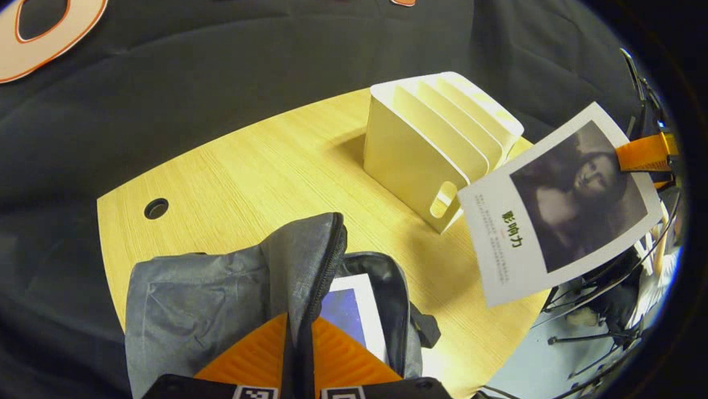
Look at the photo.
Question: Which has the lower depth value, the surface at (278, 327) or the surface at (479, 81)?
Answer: the surface at (278, 327)

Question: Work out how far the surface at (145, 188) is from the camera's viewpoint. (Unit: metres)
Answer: 0.42 metres

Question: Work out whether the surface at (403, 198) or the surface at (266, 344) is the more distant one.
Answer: the surface at (403, 198)

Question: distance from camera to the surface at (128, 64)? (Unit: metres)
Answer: 0.26 metres

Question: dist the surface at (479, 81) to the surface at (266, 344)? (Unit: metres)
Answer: 1.15 metres

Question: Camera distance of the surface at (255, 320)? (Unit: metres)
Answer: 0.27 metres

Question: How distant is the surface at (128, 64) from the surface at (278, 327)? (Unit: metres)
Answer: 0.51 metres

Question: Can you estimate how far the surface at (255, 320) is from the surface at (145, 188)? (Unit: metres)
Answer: 0.41 metres

